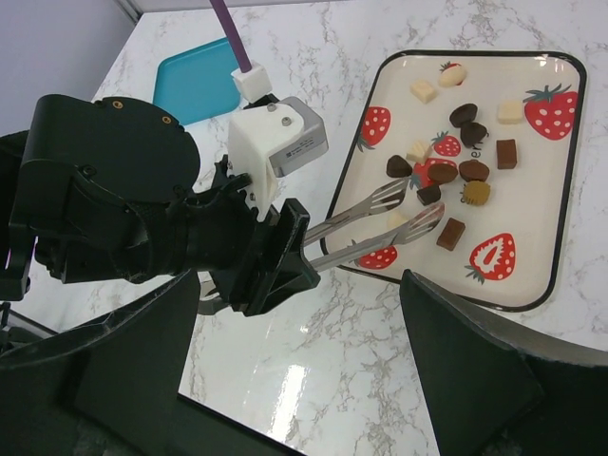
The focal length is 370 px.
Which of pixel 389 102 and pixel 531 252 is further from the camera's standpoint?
pixel 389 102

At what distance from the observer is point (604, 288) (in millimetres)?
379

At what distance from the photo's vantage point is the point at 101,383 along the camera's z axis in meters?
0.077

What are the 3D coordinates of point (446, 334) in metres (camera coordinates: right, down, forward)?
(0.040, 0.029, 0.101)

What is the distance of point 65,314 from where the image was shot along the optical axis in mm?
599

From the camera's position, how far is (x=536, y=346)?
0.074 m

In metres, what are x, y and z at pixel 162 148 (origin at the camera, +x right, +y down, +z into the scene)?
(-0.064, -0.037, 0.170)

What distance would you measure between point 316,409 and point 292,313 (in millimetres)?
116

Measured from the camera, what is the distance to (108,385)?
80 millimetres

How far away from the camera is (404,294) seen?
14.3cm

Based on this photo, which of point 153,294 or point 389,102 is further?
point 389,102

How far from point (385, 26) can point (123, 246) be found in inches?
23.44

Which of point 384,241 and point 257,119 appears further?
point 384,241

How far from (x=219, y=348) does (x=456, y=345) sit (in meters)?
0.441

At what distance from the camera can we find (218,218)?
0.810 feet

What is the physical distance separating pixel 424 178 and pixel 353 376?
0.866ft

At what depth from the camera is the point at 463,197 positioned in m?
0.455
